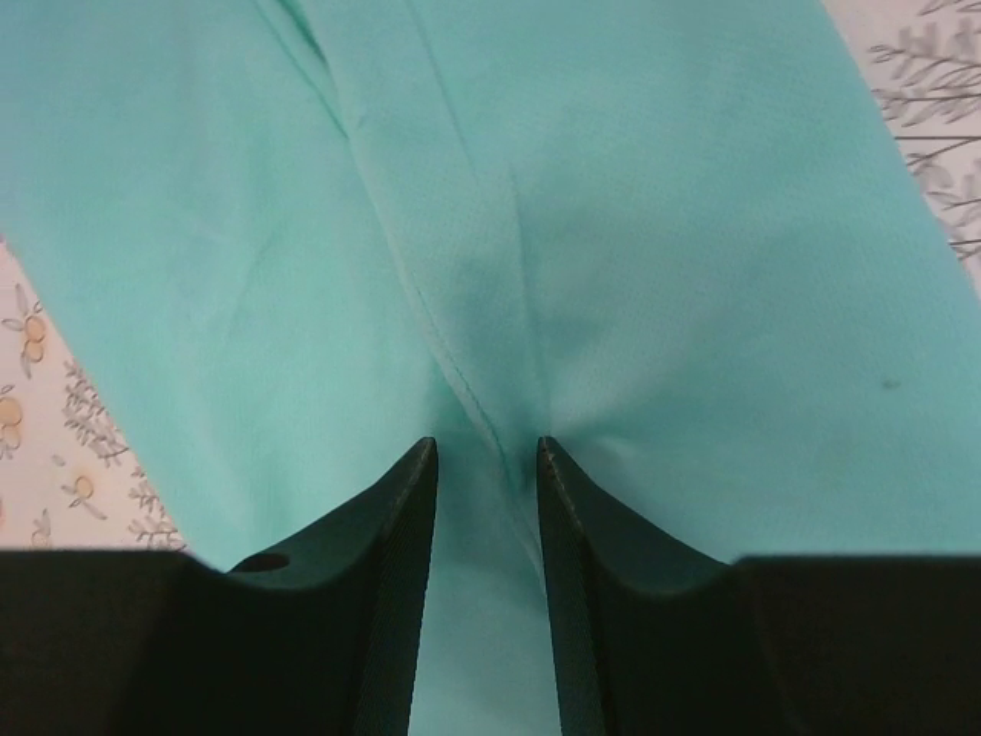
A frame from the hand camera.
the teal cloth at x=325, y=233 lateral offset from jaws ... left: 4.3 centimetres
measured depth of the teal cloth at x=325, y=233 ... 16.0 centimetres
